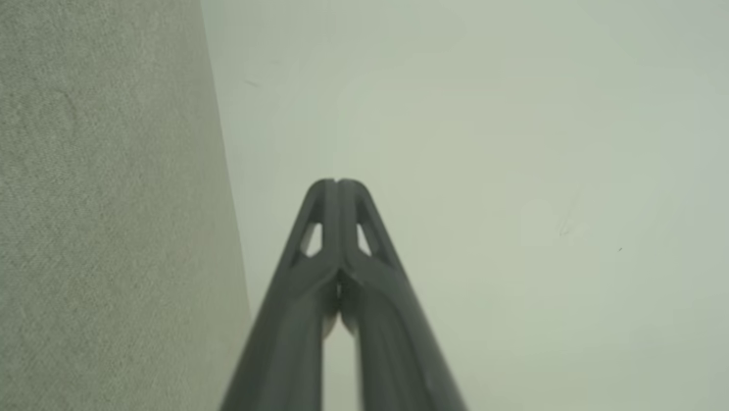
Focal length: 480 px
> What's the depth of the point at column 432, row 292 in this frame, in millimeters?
887
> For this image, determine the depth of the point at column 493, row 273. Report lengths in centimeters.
85.6
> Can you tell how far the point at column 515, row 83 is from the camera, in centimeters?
63.1
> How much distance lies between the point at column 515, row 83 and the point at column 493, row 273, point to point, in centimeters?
35.2
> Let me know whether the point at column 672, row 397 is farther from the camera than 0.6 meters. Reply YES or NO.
YES
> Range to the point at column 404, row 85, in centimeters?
62.8
